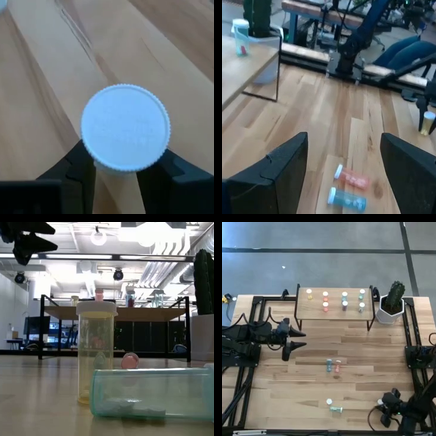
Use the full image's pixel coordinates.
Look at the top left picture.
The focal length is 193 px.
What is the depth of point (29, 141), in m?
0.141
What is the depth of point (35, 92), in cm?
15.3
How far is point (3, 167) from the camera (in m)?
0.141
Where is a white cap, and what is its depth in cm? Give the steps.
Pixel: (126, 126)
Edges: (81, 123), (170, 131)
Apparent span = √((170 − 81)² + (131 − 123)²) = 89 px
Real span ≈ 2.8 cm
Distance = focal length × real span / apparent span = 193 × 2.8 / 89 = 6.1 cm
